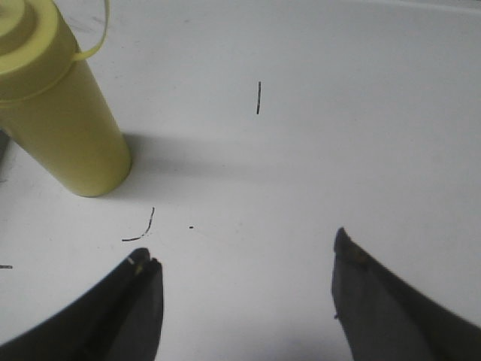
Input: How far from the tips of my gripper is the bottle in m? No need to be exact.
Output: 0.15
